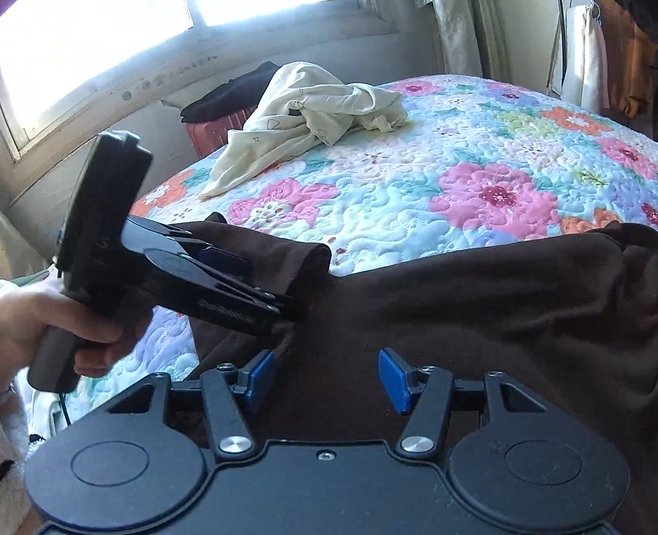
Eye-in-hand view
Operator: Could you estimate how far the reddish case seen at x=210, y=135 is from the camera (centimetres)? Just the number.
Robot: 66.3
Operator: Tell me how far into the scene the surface at x=73, y=180 sits, measured from the camera. Report lengths in centimetres. Just the number.
Robot: 69.0
Operator: Estimate, in the real 3D scene, the distance from the reddish case seen at x=210, y=135 to the surface at x=324, y=120. Report lengths in centimetres. Just the number.
Robot: 33.5
Operator: which is nearer, the surface at x=493, y=287 or the surface at x=324, y=120
Robot: surface at x=493, y=287
Operator: Along the viewing direction, how far away is the surface at x=86, y=356 (centimetres)? Just the number.
Robot: 14.7
Operator: So how far away from us is the surface at x=139, y=210 in this picture (centimetres)? Just the number.
Robot: 54.2
Operator: Compute the depth of the surface at x=79, y=389 in camera coordinates. Report lengths in centimetres. Just the number.
Robot: 25.4
Operator: Could you work out the distance between the surface at x=79, y=389 and the surface at x=86, y=356 (centimetres)? Just the number.
Robot: 19.4
